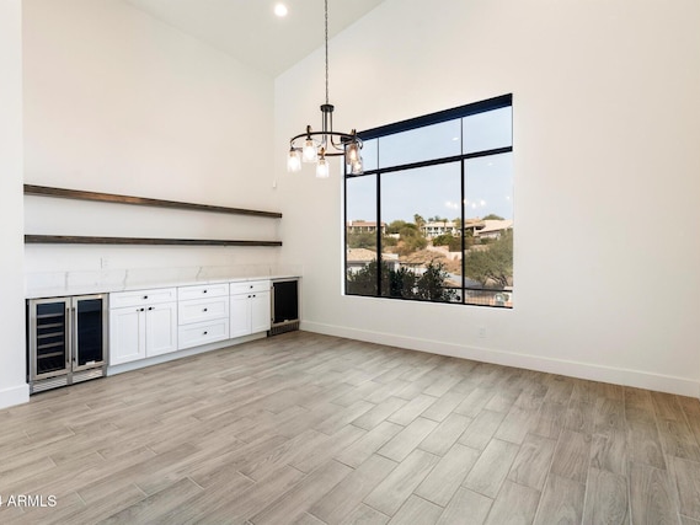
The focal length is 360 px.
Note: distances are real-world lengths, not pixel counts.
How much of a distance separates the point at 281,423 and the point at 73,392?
2.16m

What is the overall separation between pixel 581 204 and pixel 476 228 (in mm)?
1147

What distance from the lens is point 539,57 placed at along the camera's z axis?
12.4ft

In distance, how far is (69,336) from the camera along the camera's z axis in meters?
3.59

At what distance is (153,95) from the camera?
16.0ft

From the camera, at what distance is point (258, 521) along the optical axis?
1.76 metres

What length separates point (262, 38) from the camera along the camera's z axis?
17.9ft

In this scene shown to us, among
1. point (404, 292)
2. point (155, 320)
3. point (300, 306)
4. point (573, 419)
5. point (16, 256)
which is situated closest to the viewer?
point (573, 419)

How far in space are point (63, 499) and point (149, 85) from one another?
475 cm

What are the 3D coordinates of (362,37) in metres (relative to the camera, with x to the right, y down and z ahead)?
(0.19, -3.28, 5.25)

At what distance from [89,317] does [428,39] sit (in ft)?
16.7

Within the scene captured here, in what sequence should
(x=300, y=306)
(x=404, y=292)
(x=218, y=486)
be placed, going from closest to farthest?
(x=218, y=486)
(x=404, y=292)
(x=300, y=306)

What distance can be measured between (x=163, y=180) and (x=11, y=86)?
188 cm

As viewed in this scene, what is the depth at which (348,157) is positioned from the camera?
3.20 metres

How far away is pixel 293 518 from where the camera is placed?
178 cm

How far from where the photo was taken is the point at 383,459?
228cm

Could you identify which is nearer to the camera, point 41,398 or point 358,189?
point 41,398

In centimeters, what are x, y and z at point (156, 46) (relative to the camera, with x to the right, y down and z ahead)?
(-258, -290, 492)

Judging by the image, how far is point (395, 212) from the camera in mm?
5192

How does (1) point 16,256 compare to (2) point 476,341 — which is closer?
(1) point 16,256

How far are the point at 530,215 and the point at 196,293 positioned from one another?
410 cm

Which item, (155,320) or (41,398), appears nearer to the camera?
(41,398)

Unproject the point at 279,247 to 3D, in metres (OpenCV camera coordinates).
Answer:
(-1.24, -0.26, 6.48)
